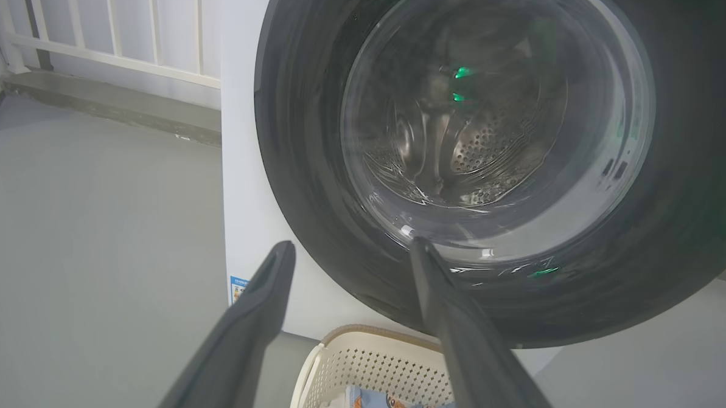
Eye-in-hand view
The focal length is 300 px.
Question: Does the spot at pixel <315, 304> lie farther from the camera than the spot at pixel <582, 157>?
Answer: Yes

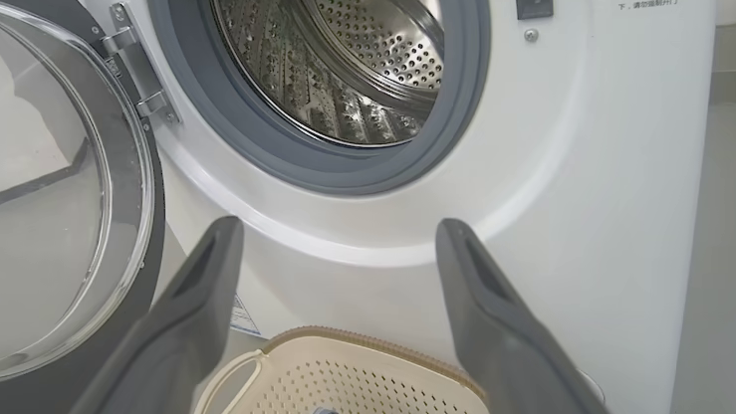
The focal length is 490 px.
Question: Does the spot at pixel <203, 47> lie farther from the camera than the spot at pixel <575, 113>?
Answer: Yes

